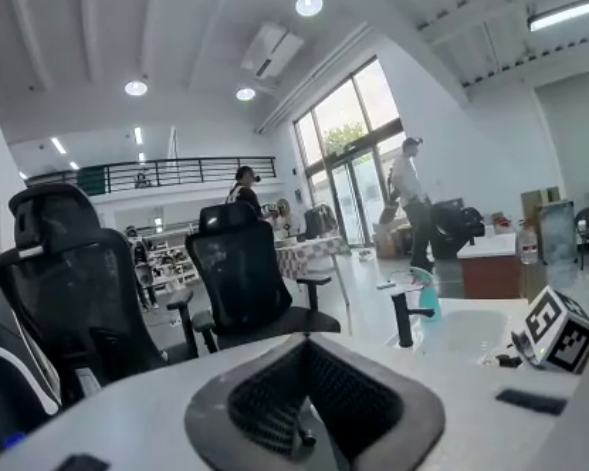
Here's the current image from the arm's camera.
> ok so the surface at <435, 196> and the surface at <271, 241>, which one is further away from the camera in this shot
the surface at <435, 196>
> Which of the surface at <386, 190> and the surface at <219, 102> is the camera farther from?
the surface at <219, 102>
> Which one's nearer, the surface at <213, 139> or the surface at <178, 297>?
the surface at <178, 297>
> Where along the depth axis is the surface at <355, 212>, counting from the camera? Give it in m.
5.41 metres
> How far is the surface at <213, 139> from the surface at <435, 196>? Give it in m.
6.03 metres
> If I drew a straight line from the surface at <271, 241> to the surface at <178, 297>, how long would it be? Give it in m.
0.64 metres
